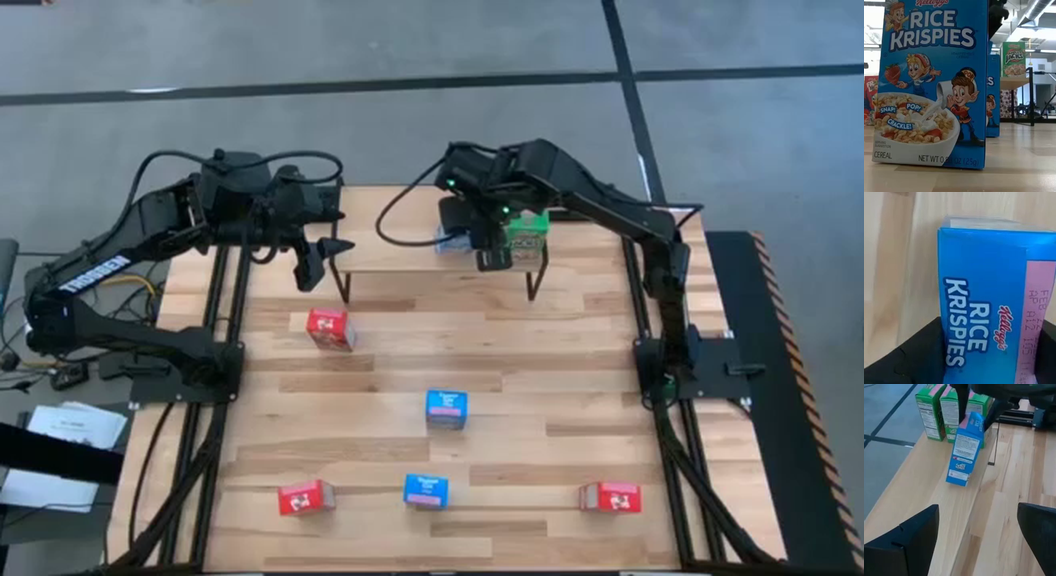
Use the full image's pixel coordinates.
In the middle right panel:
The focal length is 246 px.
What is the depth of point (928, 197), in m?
0.198
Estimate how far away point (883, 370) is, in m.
0.061
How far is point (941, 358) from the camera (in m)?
0.095
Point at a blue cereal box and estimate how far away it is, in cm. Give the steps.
Pixel: (994, 326)
Endpoints: (940, 308), (1044, 313)
Size in the image = √((1044 − 940)² + (313 − 308)²) = 104 px
Real size ≈ 3.9 cm
Depth = focal length × real size / size in the image = 246 × 3.9 / 104 = 9.2 cm
